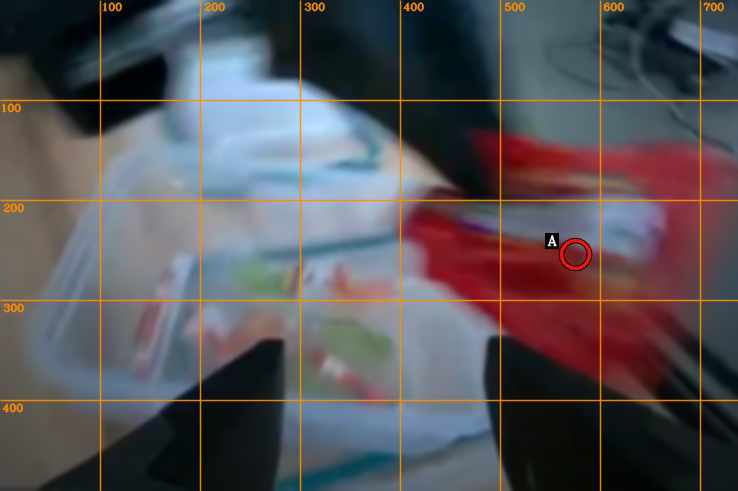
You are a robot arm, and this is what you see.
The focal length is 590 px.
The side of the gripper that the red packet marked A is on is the right.
